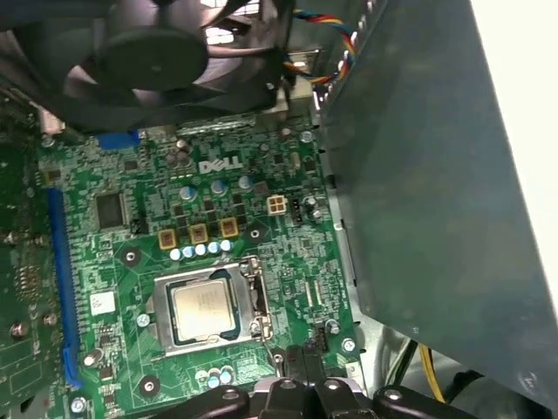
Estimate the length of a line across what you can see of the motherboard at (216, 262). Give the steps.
Real size ~ 16.1 cm
Endpoints: (58, 284), (337, 246)
Apparent size = sqrt((337 - 58)**2 + (284 - 246)**2) = 282 px
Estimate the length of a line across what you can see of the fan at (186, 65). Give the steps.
Real size ~ 9.2 cm
Endpoints: (20, 65), (281, 65)
Apparent size = 281 - 20 = 261 px
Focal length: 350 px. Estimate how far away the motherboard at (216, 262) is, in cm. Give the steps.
Depth = focal length * real size / apparent size = 350 * 16.1 / 282 = 20.0 cm
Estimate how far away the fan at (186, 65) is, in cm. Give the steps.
Depth = focal length * real size / apparent size = 350 * 9.2 / 261 = 12.3 cm
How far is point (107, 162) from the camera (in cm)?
20.8
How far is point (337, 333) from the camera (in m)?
0.207
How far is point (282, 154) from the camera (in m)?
0.219
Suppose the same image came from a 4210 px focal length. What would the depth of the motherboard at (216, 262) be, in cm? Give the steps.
Depth = focal length * real size / apparent size = 4210 * 16.1 / 282 = 240.4 cm
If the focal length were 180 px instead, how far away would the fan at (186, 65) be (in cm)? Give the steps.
Depth = focal length * real size / apparent size = 180 * 9.2 / 261 = 6.3 cm
